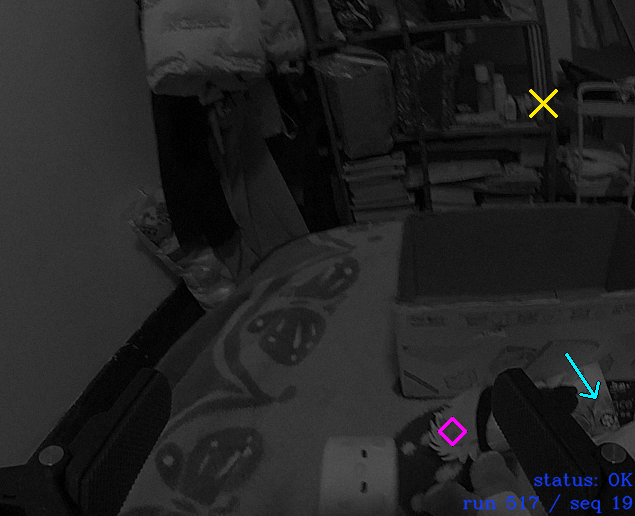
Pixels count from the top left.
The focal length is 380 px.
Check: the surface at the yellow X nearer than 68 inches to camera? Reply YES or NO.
YES
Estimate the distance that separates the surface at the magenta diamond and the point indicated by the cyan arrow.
approx. 4.6 inches
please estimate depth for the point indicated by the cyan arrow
approx. 8.5 inches
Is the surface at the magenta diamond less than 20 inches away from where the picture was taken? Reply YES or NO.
YES
